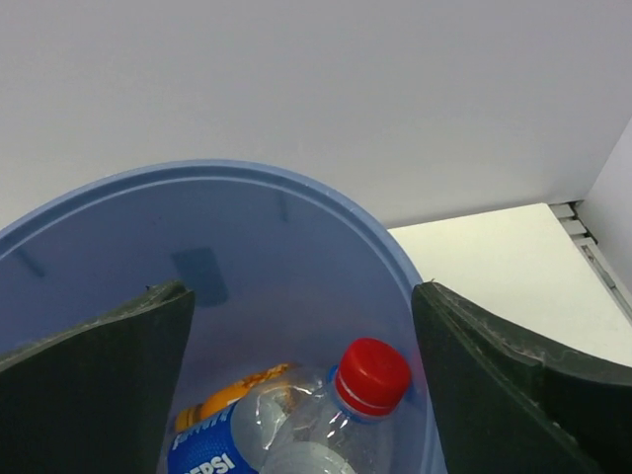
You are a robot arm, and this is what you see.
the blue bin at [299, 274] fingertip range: 5 inches.
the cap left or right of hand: Right.
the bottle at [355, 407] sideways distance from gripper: 1 inch right.
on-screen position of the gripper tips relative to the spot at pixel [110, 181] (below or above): Below.
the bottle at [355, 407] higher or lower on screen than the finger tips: Lower.
